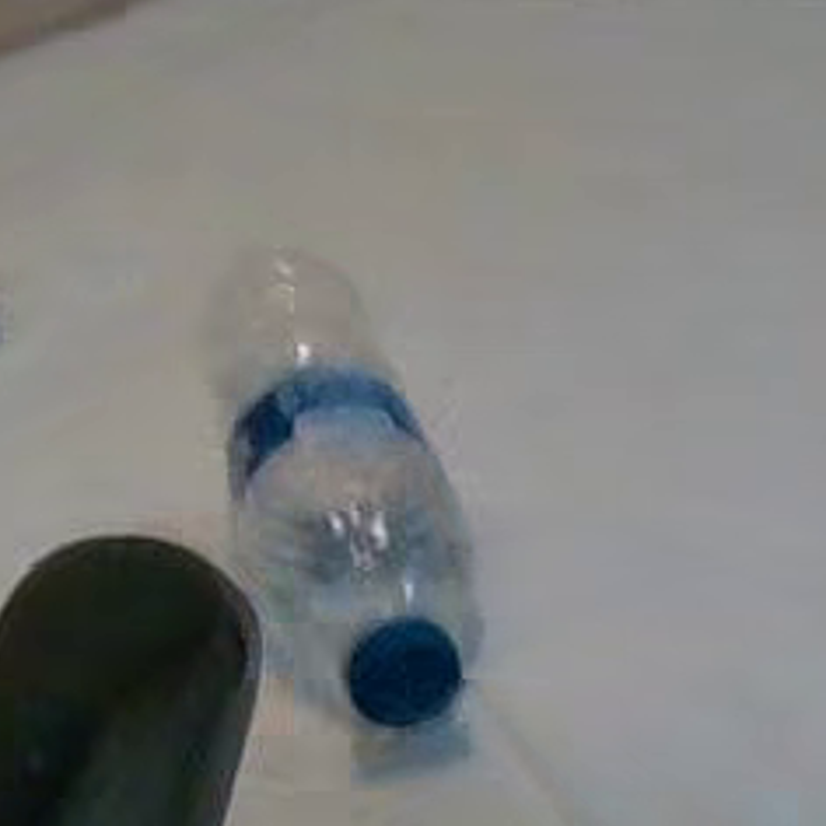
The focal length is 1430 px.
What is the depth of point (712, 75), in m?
0.933
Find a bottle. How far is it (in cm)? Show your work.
Position in the image: (330, 481)
Edges: (233, 547), (440, 463)
Size in the image = sqrt((440 - 233)^2 + (547 - 463)^2) = 223 px
Physical size: about 6.3 cm
Distance = focal length * physical size / size in the image = 1430 * 6.3 / 223 = 40.4 cm
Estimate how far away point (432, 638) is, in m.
0.352
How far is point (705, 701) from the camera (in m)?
0.383
